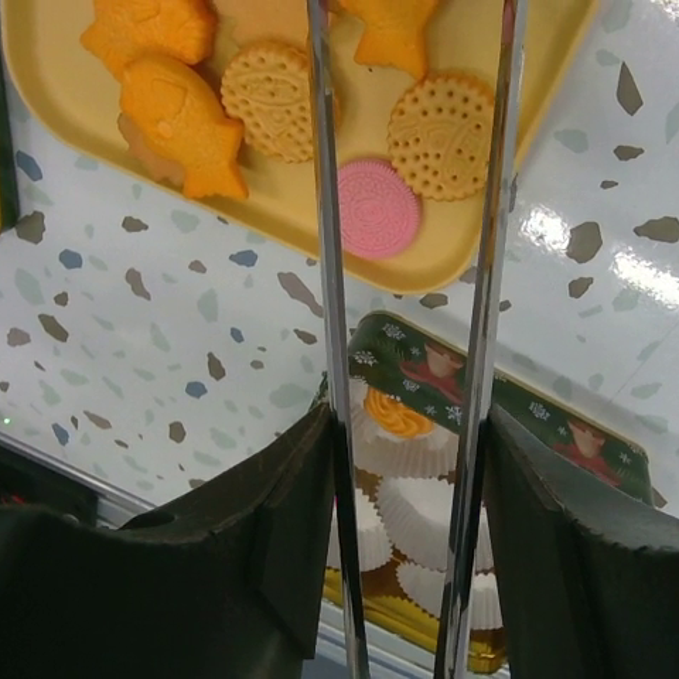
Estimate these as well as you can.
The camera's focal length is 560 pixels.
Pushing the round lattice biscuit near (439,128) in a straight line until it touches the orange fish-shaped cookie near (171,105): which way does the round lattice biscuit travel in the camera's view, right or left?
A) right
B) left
B)
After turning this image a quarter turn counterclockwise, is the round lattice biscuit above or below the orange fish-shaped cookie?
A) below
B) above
B)
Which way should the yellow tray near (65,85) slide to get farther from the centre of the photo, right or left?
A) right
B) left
B)
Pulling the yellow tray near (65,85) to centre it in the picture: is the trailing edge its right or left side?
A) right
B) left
B)
